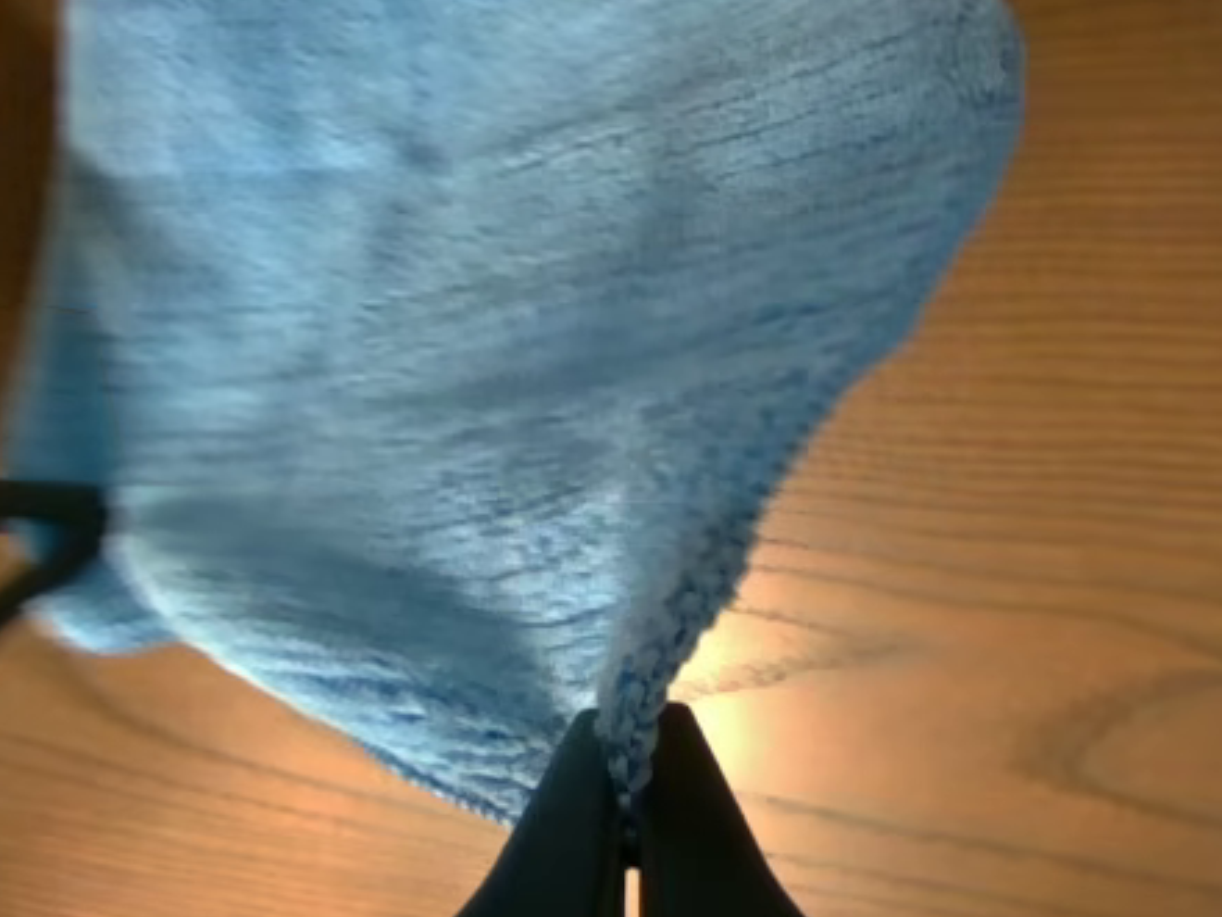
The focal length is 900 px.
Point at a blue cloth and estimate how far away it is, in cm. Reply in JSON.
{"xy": [515, 209], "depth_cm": 22.4}
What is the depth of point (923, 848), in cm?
27.2
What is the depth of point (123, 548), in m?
0.266
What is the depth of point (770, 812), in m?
0.279
